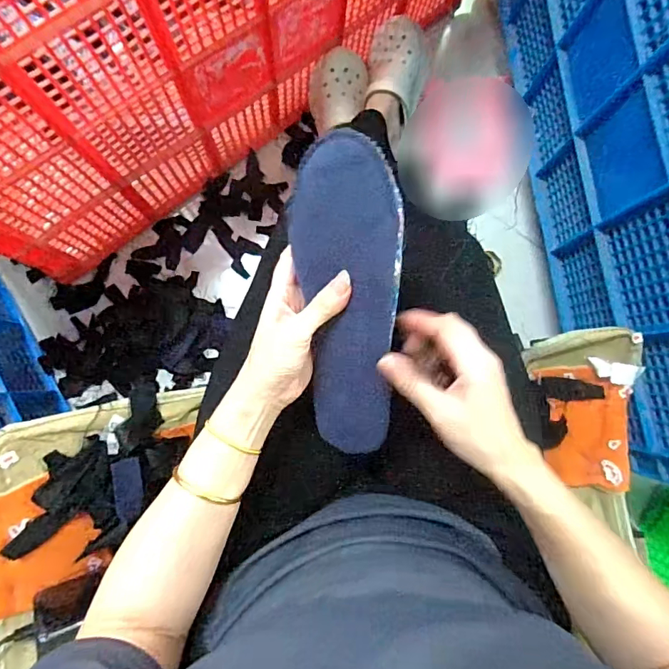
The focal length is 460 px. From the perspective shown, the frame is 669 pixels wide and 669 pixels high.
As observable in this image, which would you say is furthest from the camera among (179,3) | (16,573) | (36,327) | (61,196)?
(36,327)

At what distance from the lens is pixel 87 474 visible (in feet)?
1.476

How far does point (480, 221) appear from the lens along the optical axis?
95.2 cm

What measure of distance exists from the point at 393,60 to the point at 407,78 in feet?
0.124

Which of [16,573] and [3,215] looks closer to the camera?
[16,573]

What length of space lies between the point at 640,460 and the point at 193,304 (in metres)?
0.738

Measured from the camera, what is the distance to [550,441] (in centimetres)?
51.8

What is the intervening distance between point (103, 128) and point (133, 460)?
433 millimetres

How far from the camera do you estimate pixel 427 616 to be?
305mm

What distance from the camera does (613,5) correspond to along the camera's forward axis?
22.48 inches

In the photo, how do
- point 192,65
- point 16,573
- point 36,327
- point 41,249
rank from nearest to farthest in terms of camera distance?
1. point 16,573
2. point 192,65
3. point 41,249
4. point 36,327

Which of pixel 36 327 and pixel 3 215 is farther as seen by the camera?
pixel 36 327

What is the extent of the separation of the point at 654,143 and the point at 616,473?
1.260ft

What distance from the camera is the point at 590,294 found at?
2.348ft

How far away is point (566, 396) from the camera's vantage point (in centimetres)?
50.3

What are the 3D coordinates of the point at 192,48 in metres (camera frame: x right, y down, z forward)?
(-0.183, -0.370, 0.575)

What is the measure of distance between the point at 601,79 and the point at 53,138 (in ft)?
2.348

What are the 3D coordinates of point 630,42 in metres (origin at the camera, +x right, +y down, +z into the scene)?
(0.367, -0.363, 0.551)

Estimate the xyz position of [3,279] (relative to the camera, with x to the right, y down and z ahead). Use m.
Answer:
(-0.595, -0.102, 0.832)

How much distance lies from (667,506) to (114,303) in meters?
1.061

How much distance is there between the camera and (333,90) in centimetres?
75.8

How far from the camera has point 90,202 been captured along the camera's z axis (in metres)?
0.712

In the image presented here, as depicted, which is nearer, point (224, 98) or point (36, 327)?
point (224, 98)
